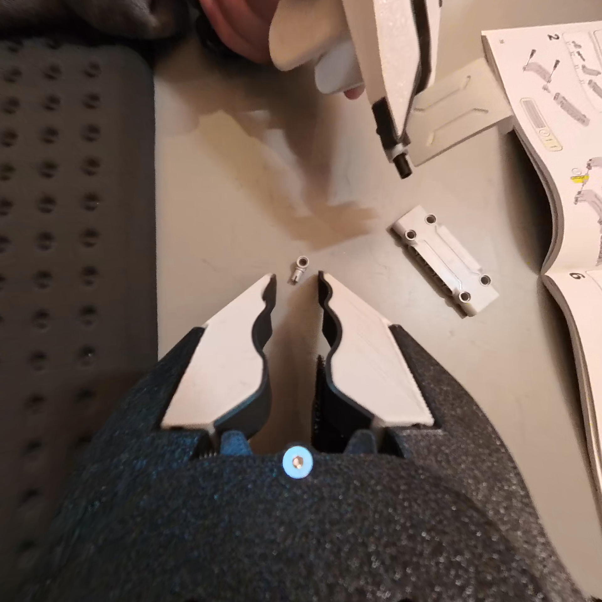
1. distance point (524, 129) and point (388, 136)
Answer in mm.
~134 mm
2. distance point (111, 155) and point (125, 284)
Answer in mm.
~77 mm
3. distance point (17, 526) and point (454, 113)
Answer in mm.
~254 mm
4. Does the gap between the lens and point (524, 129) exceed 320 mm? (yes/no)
No
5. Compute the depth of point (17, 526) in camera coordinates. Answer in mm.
117 mm from the camera.
